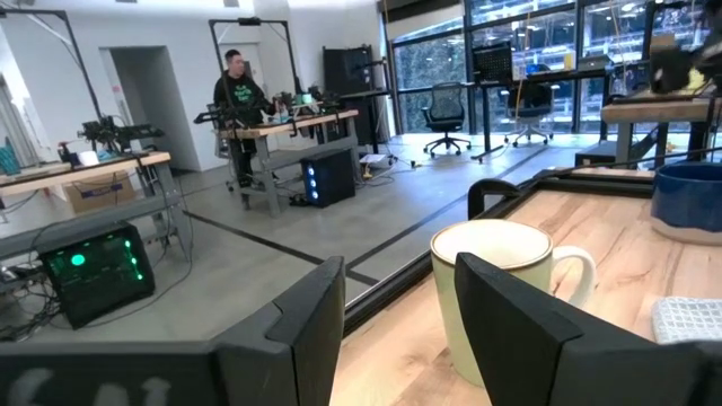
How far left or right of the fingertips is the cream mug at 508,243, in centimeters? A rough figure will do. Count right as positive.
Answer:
10
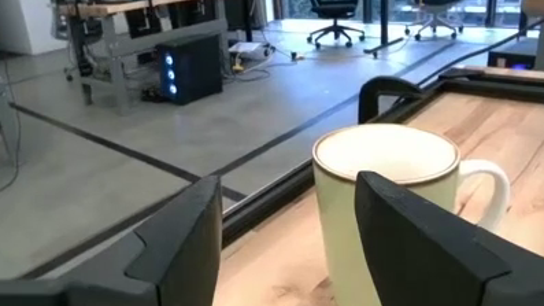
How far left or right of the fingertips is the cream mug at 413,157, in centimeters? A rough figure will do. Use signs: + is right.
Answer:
10
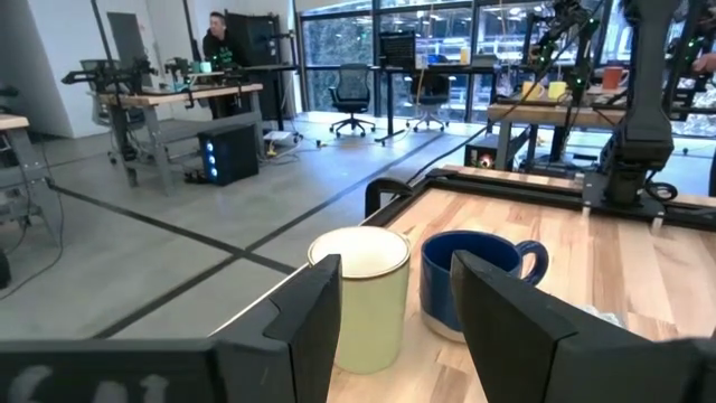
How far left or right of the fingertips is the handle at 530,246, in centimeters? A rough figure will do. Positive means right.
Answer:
18
